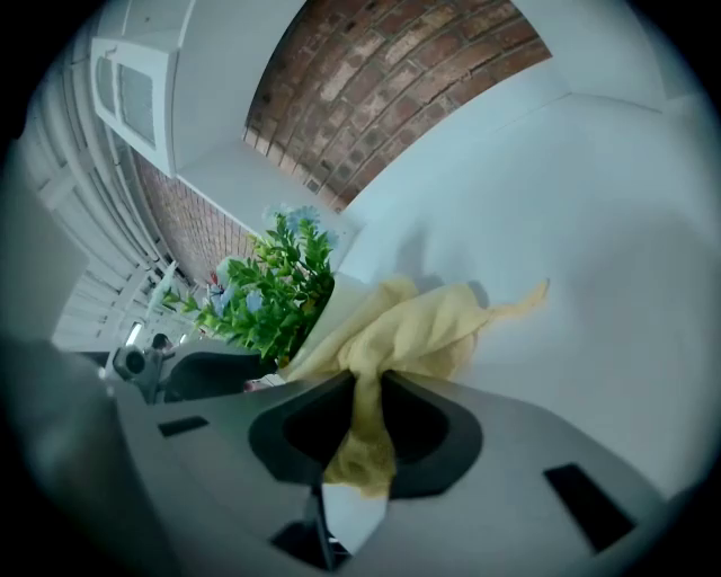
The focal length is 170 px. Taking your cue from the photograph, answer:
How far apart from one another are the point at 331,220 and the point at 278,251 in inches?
16.04

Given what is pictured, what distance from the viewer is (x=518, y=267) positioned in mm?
103

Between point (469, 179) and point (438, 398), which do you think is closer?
point (438, 398)

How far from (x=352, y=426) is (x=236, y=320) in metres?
0.13

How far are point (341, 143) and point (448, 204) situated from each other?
394 mm

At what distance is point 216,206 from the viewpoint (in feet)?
0.98

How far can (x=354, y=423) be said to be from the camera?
96 mm

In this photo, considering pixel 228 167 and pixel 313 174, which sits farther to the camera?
pixel 313 174

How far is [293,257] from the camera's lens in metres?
0.15

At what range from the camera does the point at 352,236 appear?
0.54 metres

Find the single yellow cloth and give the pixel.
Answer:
(417, 328)

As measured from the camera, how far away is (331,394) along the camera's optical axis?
7.7cm

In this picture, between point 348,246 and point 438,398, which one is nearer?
point 438,398

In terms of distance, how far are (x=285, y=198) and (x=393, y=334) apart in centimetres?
48.3

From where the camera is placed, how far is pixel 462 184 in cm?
22.4

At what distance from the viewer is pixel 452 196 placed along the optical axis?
228 mm

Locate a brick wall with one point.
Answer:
(372, 78)

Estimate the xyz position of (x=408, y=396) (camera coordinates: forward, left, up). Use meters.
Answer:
(0.076, -0.021, -0.056)

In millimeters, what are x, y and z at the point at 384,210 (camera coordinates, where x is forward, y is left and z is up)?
(456, -51, 215)
